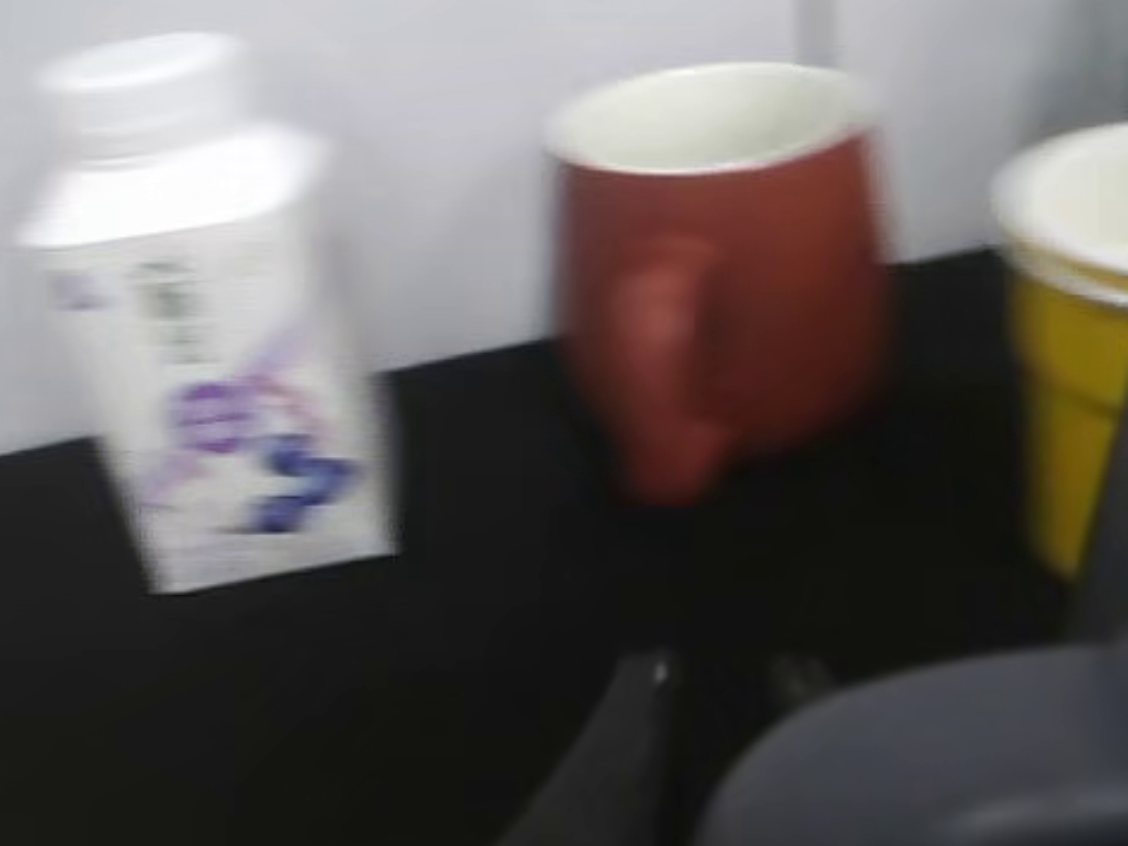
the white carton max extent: 0.124 m
